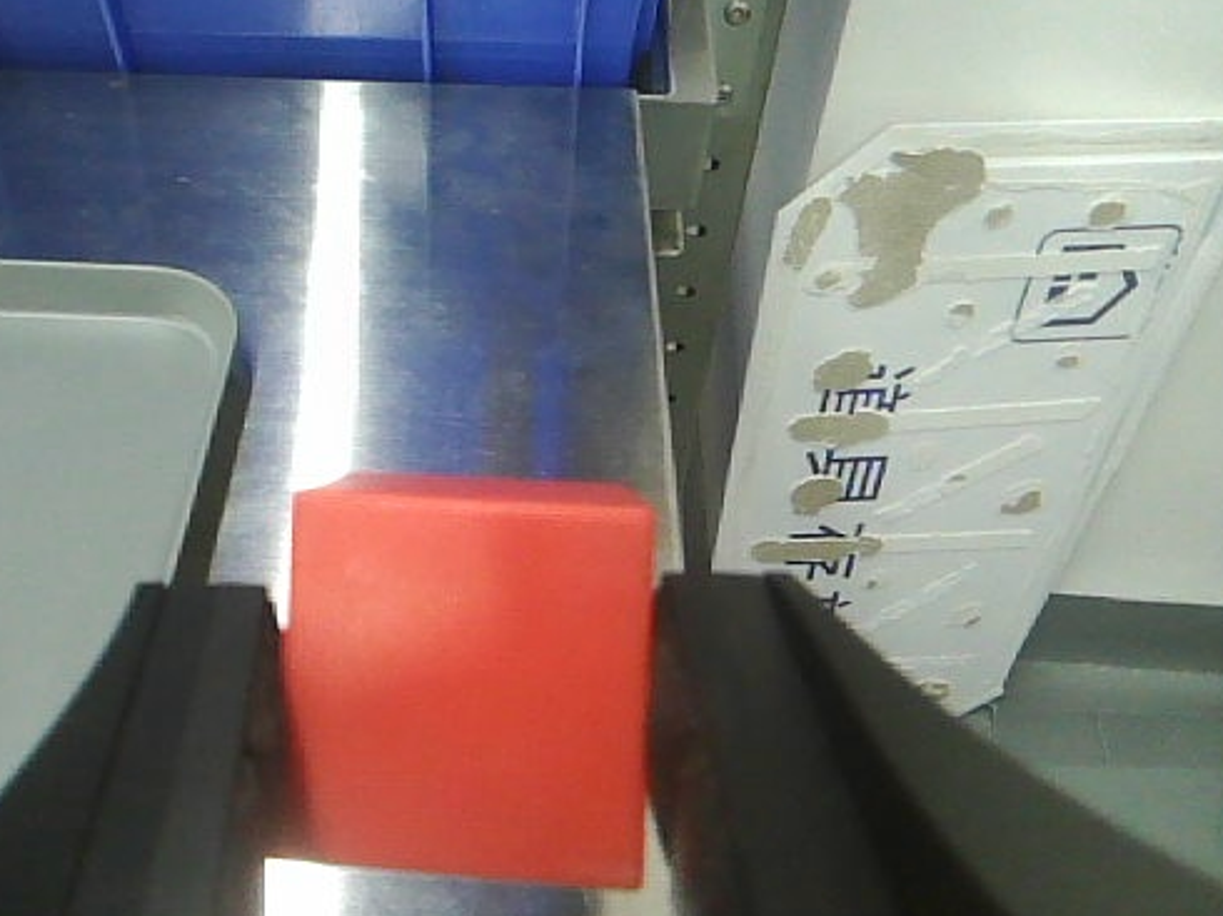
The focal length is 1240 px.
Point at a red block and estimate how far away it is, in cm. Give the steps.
Position in the image: (470, 612)
Edges: (284, 672), (648, 685)
Size in pixels = √((648 − 284)² + (685 − 672)²) = 364 px
True size ≈ 3.2 cm
Depth = focal length × true size ÷ size in pixels = 1240 × 3.2 ÷ 364 = 10.9 cm
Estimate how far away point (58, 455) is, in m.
0.374
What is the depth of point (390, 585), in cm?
10.9
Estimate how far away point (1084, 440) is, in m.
0.974
